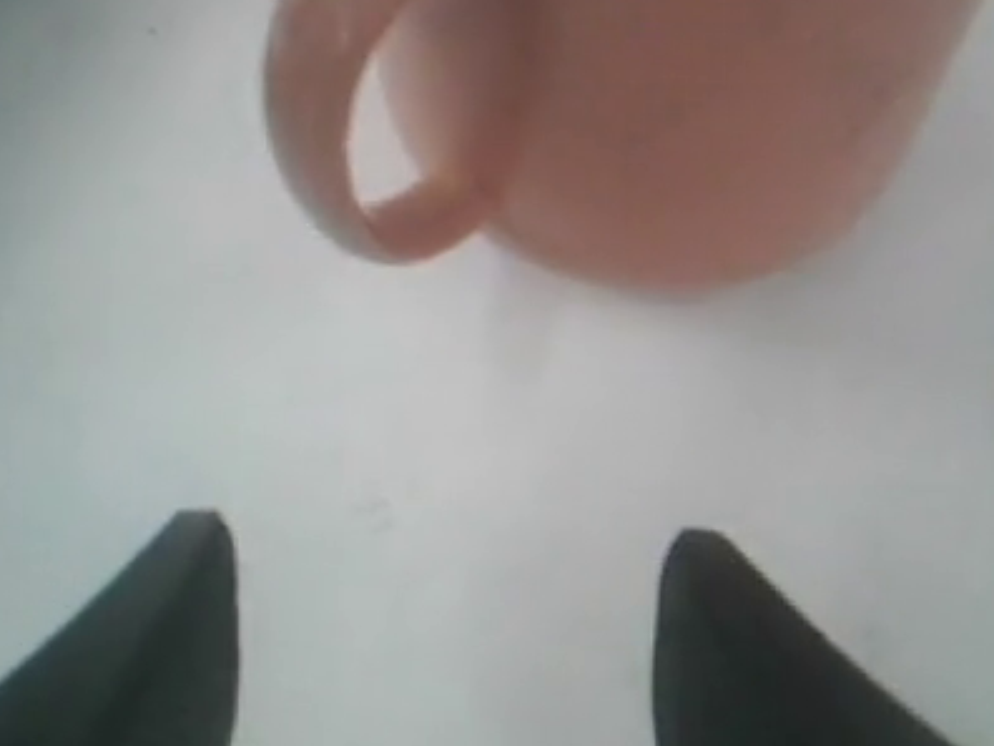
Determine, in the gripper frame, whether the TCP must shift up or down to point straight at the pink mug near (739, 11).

You'd move up.

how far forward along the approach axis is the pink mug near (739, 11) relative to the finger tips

3.8 centimetres forward.

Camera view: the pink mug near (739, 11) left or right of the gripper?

My answer: right.

